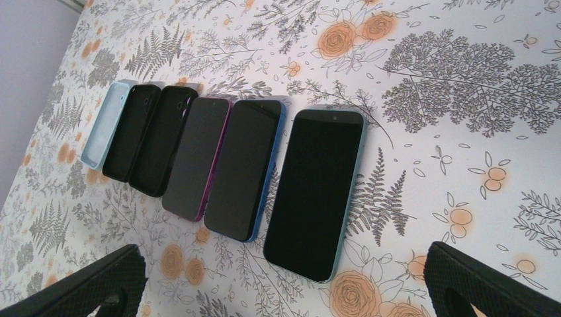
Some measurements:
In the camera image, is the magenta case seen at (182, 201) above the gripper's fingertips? yes
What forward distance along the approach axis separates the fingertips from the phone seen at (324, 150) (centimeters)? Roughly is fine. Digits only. 16
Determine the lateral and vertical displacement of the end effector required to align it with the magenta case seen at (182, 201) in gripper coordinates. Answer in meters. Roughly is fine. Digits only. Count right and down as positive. -0.12, 0.11
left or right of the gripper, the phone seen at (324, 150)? right
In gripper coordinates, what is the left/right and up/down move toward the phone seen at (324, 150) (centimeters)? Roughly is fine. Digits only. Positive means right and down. 3, 3
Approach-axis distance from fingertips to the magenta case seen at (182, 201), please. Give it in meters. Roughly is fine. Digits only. 0.21
